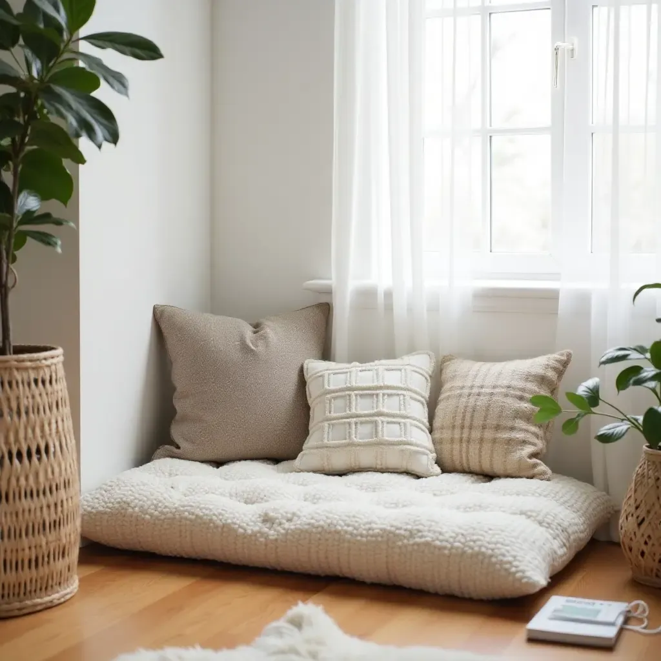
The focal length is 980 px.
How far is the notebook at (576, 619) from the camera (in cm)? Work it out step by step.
Edge pixels: (532, 617), (623, 626)
Physical size ≈ 18.1 cm
Size in the image = √((623 - 532)² + (626 - 617)²) = 91 px
Distance = focal length · physical size / size in the image = 980 · 18.1 / 91 = 194.9 cm
